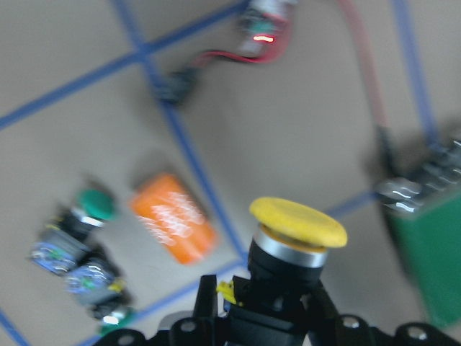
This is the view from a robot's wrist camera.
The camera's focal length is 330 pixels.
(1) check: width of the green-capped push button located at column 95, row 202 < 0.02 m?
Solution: Nope.
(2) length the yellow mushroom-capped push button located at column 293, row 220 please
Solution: 0.039 m.
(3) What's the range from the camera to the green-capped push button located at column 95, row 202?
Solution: 0.324 m.
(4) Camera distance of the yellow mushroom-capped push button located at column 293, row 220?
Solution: 0.122 m.
